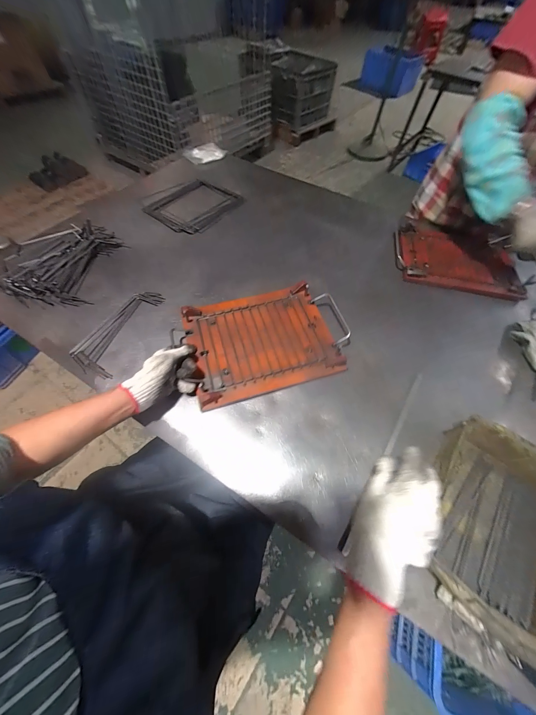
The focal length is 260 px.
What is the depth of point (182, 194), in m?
0.839
